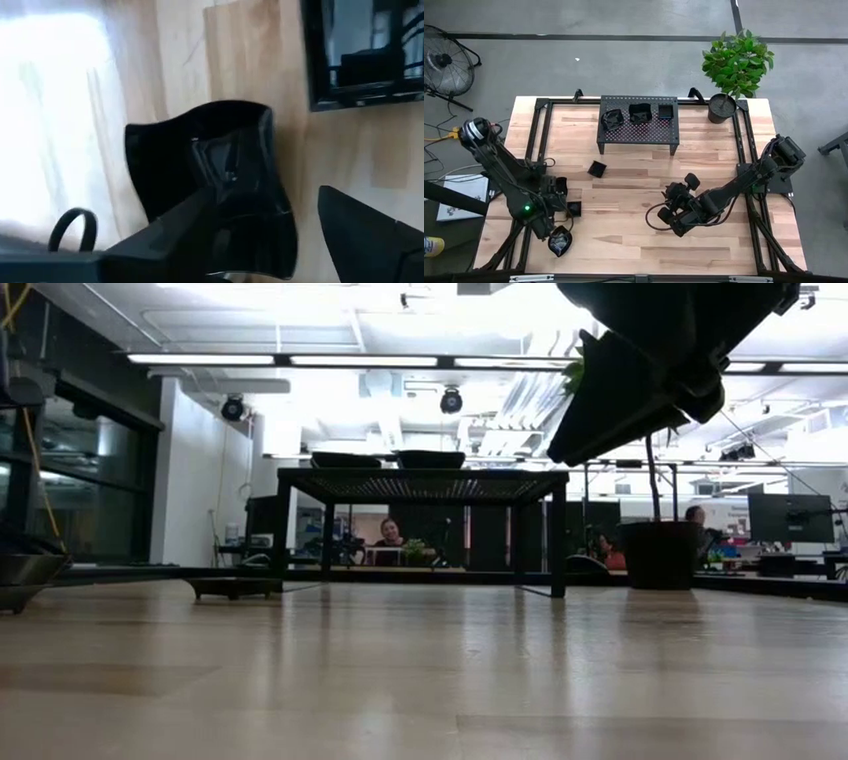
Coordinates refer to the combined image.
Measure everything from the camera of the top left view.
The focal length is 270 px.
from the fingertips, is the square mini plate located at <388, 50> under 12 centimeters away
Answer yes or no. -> yes
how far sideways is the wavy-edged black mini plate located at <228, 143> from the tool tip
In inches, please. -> 0.8 inches left
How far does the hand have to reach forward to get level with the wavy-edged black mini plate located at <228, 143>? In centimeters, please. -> 2.9 centimeters
